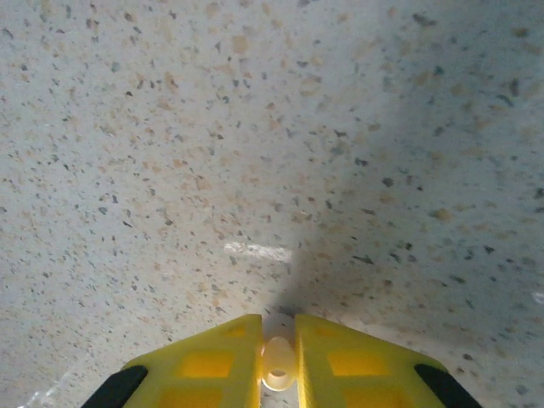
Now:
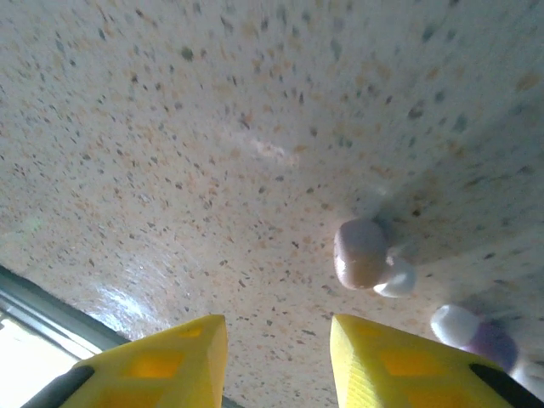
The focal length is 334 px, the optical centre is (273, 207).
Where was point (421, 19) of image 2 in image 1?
[109, 247]
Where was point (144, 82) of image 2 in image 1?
[36, 291]
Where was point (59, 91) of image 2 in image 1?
[6, 302]
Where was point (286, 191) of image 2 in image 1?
[116, 338]
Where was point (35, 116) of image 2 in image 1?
[2, 317]
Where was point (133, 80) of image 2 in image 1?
[32, 290]
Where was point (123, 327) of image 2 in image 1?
out of view
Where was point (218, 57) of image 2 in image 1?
[56, 274]
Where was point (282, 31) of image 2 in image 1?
[71, 259]
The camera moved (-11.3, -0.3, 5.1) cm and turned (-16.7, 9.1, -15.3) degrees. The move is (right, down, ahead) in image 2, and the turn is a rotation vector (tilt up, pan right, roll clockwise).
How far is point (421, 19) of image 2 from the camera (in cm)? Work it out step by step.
Same point in image 1: (109, 247)
Lens distortion: small
Without the rotation = (109, 247) rotated by (16.7, -9.1, 15.3) degrees = (39, 90)
Shift in x = 39 - 421 = -382 px
Pixels from centre = 39 - 273 = -234 px
Depth = (focal length · move right - pixels from centre · move ahead) / shift = (334 · (-11.3) - (-234) · 5.1) / (-382) = (-3774.2 - (-1193.4)) / (-382) = -2580.8 / (-382) = 6.8 cm
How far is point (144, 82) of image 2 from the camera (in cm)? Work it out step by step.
Same point in image 1: (36, 291)
Lens distortion: small
Without the rotation = (36, 291) rotated by (16.7, -9.1, 15.3) degrees = (-56, 116)
Shift in x = -56 - 144 = -200 px
Pixels from centre = -56 - 273 = -329 px
Depth = (focal length · move right - pixels from centre · move ahead) / shift = (334 · (-11.3) - (-329) · 5.1) / (-200) = (-3774.2 - (-1677.9)) / (-200) = -2096.3 / (-200) = 10.5 cm
